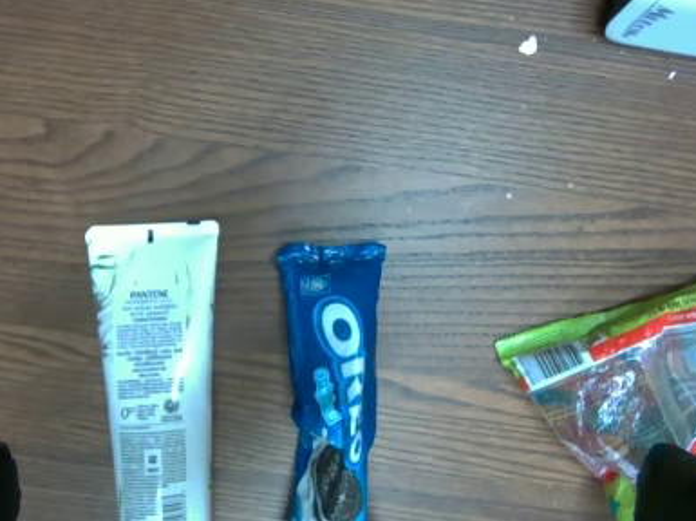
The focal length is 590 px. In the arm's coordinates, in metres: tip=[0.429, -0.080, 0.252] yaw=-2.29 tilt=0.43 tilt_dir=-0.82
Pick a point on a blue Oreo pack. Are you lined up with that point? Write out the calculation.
Blue Oreo pack: pixel (329, 275)
Going straight down, the gripper lands at: (298, 317)
Gap right in the picture ~ 0.017 m
Gap up in the picture ~ 0.023 m
Picture right, in the arm's axes = (cos(yaw), sin(yaw)) = (cos(-2.29), sin(-2.29)) = (-0.659, -0.752)
Picture up, in the arm's axes = (-sin(yaw), cos(yaw)) = (0.752, -0.659)
Move = gap right * picture right + gap up * picture up = 0.017 * (-0.659, -0.752) + 0.023 * (0.752, -0.659) = (0.006, -0.028) m
Target = tip + move = (0.429, -0.080) + (0.006, -0.028) = (0.435, -0.108) m
Length of the move = sqrt(0.006**2 + (-0.028)**2) = 0.029 m
Lined up (within 0.02 m)? 0.029 >= 0.02, so no
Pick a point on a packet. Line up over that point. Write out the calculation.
Packet: pixel (628, 373)
Going straight down, the gripper lands at: (298, 317)
Gap right in the picture ~ 0.195 m
Gap up in the picture ~ -0.033 m
Picture right, in the arm's axes = (cos(yaw), sin(yaw)) = (cos(-2.29), sin(-2.29)) = (-0.659, -0.752)
Picture up, in the arm's axes = (-sin(yaw), cos(yaw)) = (0.752, -0.659)
Move = gap right * picture right + gap up * picture up = 0.195 * (-0.659, -0.752) + (-0.033) * (0.752, -0.659) = (-0.153, -0.125) m
Target = tip + move = (0.429, -0.080) + (-0.153, -0.125) = (0.276, -0.205) m
Length of the move = sqrt((-0.153)**2 + (-0.125)**2) = 0.198 m
Already lined up (within 0.02 m)? 0.198 >= 0.02, so no
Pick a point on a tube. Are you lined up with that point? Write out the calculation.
Tube: pixel (154, 259)
Going straight down, the gripper lands at: (298, 317)
Gap right in the picture ~ -0.083 m
Gap up in the picture ~ 0.031 m
Picture right, in the arm's axes = (cos(yaw), sin(yaw)) = (cos(-2.29), sin(-2.29)) = (-0.659, -0.752)
Picture up, in the arm's axes = (-sin(yaw), cos(yaw)) = (0.752, -0.659)
Move = gap right * picture right + gap up * picture up = -0.083 * (-0.659, -0.752) + 0.031 * (0.752, -0.659) = (0.078, 0.042) m
Target = tip + move = (0.429, -0.080) + (0.078, 0.042) = (0.507, -0.038) m
Length of the move = sqrt(0.078**2 + 0.042**2) = 0.089 m
Lined up (within 0.02 m)? 0.089 >= 0.02, so no
